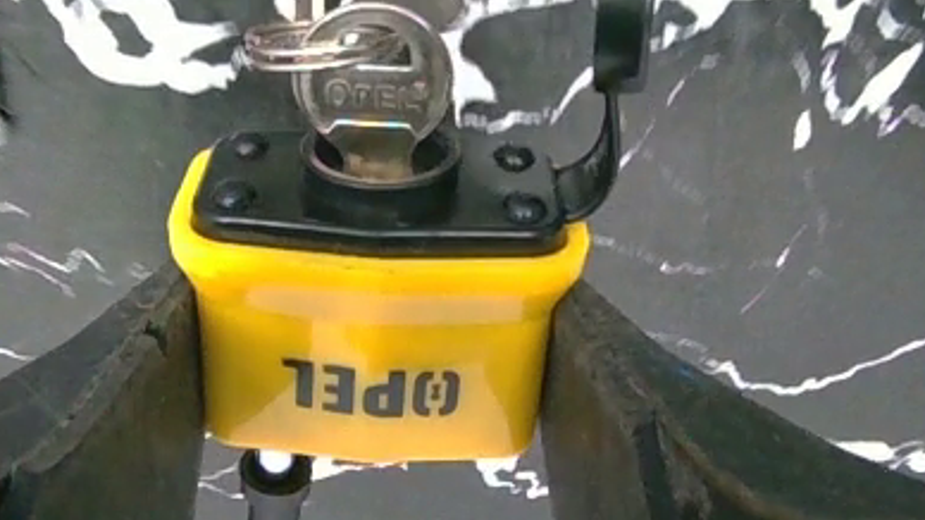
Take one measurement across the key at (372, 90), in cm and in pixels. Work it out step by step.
Actual size ≈ 2.1 cm
Edges: (348, 172), (398, 5)
Size in the image = √((398 - 348)² + (172 - 5)²) = 174 px
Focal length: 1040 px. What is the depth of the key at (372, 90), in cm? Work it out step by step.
Distance from the camera = focal length × actual size / size in the image = 1040 × 2.1 / 174 = 12.6 cm
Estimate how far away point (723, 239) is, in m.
0.190
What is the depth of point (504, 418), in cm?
12.7
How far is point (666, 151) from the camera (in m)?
0.182
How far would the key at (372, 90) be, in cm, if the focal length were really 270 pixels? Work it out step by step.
Distance from the camera = focal length × actual size / size in the image = 270 × 2.1 / 174 = 3.3 cm
